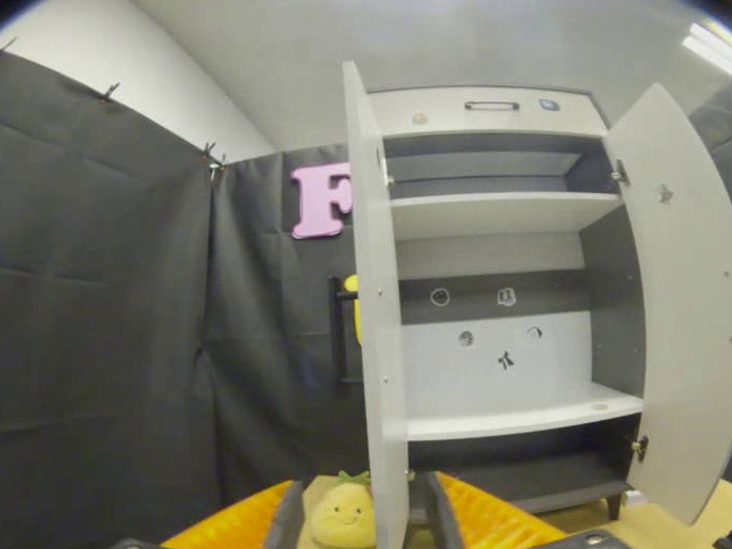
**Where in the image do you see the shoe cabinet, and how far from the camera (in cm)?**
(500,275), 36.5 cm

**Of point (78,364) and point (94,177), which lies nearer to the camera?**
point (78,364)

